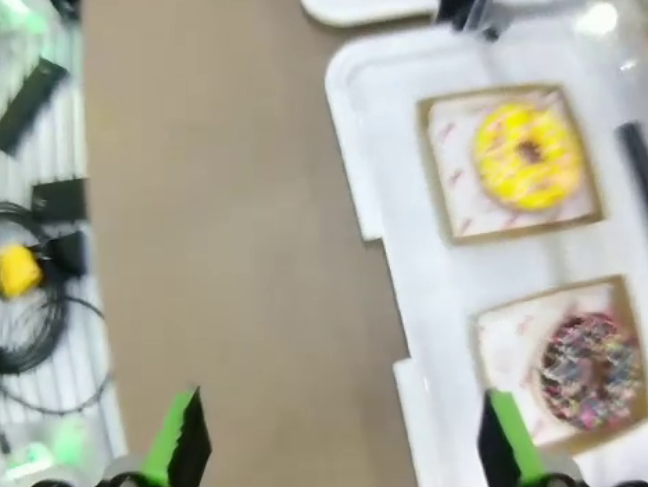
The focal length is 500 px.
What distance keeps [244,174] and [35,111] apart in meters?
0.406

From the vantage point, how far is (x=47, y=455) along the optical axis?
50.7cm

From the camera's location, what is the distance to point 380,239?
41.7 cm

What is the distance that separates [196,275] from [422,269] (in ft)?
0.623

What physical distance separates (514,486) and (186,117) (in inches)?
16.95

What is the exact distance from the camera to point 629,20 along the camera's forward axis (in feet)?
1.439

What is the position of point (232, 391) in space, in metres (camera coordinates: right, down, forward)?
(-0.076, 0.122, 0.400)

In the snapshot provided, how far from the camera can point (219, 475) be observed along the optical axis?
1.265 ft

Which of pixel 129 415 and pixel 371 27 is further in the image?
pixel 371 27

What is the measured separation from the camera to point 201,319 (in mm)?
413

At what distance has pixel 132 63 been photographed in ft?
1.546

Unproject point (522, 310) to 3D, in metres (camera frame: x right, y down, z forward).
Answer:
(0.158, 0.052, 0.377)

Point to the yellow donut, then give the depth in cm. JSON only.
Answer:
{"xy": [527, 156], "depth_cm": 39.0}

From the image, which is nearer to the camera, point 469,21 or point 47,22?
point 469,21

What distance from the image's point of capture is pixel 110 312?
0.418 metres

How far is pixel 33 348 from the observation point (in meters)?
0.550

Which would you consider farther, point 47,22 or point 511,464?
point 47,22

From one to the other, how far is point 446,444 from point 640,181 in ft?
0.826
